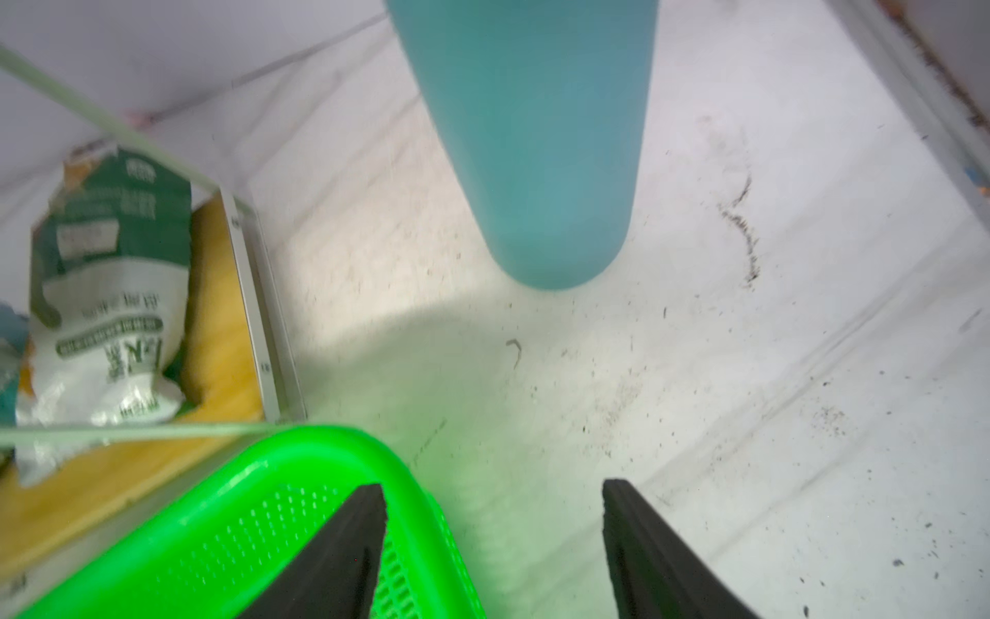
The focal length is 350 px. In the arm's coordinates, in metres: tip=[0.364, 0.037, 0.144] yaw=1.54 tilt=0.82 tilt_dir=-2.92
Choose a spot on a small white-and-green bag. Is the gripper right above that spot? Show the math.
Small white-and-green bag: pixel (106, 321)
Going straight down, the gripper lands at: (543, 460)
Error right in the image ≈ -0.281 m
Error up in the image ≈ 0.077 m
Image right, in the arm's axes = (cos(yaw), sin(yaw)) = (cos(1.54), sin(1.54)) = (0.031, 1.000)
Image up, in the arm's axes = (-sin(yaw), cos(yaw)) = (-1.000, 0.031)
Move = error right × image right + error up × image up = -0.281 × (0.031, 1.000) + 0.077 × (-1.000, 0.031) = (-0.086, -0.279) m
Goal = tip + move = (0.364, 0.037) + (-0.086, -0.279) = (0.278, -0.242) m
Distance to move = √((-0.086)² + (-0.279)²) = 0.292 m
Lined up (within 0.02 m)? 0.292 ≥ 0.02, so no
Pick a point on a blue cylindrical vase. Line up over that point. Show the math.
Blue cylindrical vase: pixel (536, 134)
Going straight down, the gripper lands at: (543, 460)
Error right in the image ≈ 0.017 m (as if seen from straight overhead; perspective puts the point's pixel left of the landing spot)
Error up in the image ≈ 0.102 m
Image right, in the arm's axes = (cos(yaw), sin(yaw)) = (cos(1.54), sin(1.54)) = (0.031, 1.000)
Image up, in the arm's axes = (-sin(yaw), cos(yaw)) = (-1.000, 0.031)
Move = error right × image right + error up × image up = 0.017 × (0.031, 1.000) + 0.102 × (-1.000, 0.031) = (-0.101, 0.020) m
Goal = tip + move = (0.364, 0.037) + (-0.101, 0.020) = (0.263, 0.057) m
Distance to move = √((-0.101)² + 0.020²) = 0.103 m
Lined up to begin with (within 0.02 m)? 0.103 ≥ 0.02, so no
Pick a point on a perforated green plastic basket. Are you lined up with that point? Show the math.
Perforated green plastic basket: pixel (299, 460)
Going straight down, the gripper lands at: (543, 460)
Error right in the image ≈ -0.099 m
Error up in the image ≈ 0.004 m
Image right, in the arm's axes = (cos(yaw), sin(yaw)) = (cos(1.54), sin(1.54)) = (0.031, 1.000)
Image up, in the arm's axes = (-sin(yaw), cos(yaw)) = (-1.000, 0.031)
Move = error right × image right + error up × image up = -0.099 × (0.031, 1.000) + 0.004 × (-1.000, 0.031) = (-0.007, -0.099) m
Goal = tip + move = (0.364, 0.037) + (-0.007, -0.099) = (0.357, -0.062) m
Distance to move = √((-0.007)² + (-0.099)²) = 0.099 m
Lined up (within 0.02 m)? 0.099 ≥ 0.02, so no
